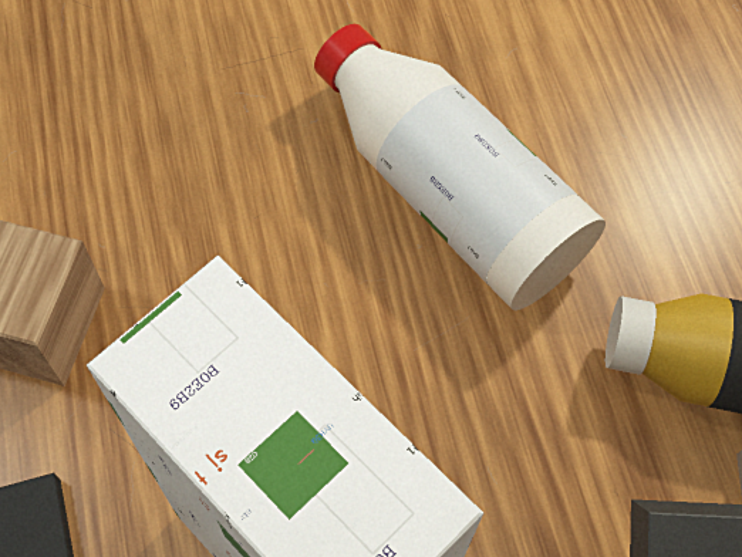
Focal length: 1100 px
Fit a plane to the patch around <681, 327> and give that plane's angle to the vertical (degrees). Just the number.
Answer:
65
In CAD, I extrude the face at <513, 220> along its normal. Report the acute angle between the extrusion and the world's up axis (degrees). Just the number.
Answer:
25
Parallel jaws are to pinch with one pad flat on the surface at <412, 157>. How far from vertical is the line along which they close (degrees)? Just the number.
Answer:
48
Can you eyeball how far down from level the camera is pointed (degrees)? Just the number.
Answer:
64
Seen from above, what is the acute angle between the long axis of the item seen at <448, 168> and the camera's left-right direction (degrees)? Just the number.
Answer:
50
